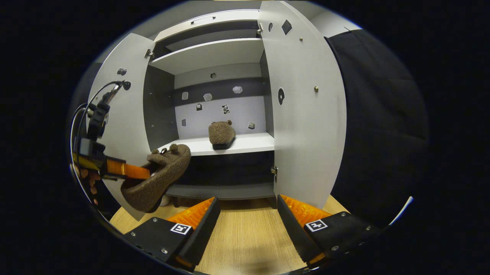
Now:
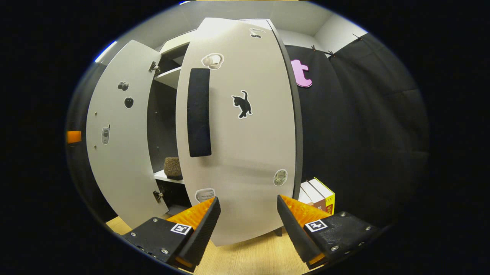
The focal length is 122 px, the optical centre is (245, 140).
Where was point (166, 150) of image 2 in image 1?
[161, 128]
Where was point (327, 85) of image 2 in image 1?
hidden
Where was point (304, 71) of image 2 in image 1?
hidden
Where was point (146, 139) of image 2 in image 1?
[143, 118]
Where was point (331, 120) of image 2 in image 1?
hidden
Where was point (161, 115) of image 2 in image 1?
[155, 96]
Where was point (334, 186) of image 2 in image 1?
hidden
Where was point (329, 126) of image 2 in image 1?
hidden
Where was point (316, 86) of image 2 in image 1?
hidden
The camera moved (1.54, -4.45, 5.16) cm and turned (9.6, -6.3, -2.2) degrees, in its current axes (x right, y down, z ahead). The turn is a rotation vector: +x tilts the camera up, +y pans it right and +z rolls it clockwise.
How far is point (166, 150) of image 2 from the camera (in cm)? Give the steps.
Match in image 1: (161, 128)
Lens distortion: too large to triangulate
Depth by eye ≈ 48.5 cm
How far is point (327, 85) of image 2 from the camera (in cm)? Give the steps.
Match in image 1: hidden, so can't triangulate
Depth by eye ≈ 71.9 cm
